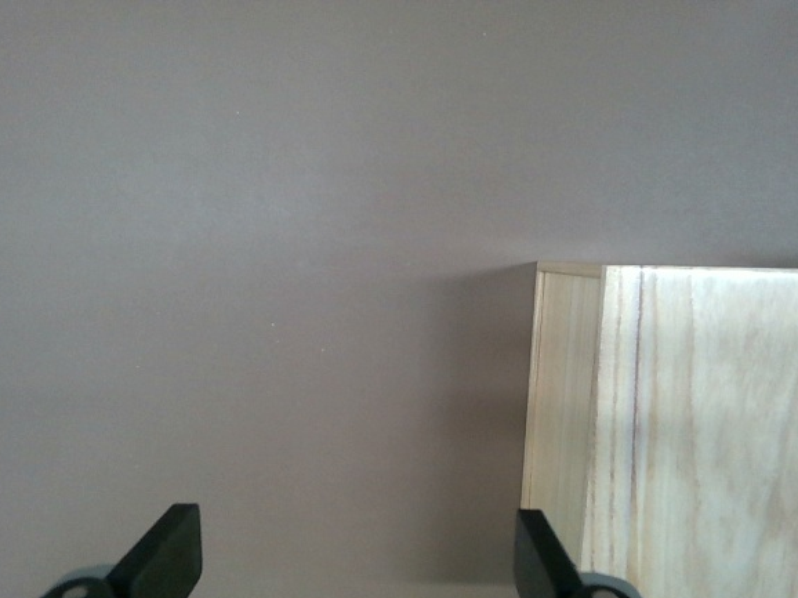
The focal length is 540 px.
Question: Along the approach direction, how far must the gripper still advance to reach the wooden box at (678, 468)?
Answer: Approximately 269 millimeters

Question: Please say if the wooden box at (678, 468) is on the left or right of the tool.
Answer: Right

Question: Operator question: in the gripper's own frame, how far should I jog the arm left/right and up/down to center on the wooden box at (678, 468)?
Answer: Right by 246 millimeters and down by 70 millimeters

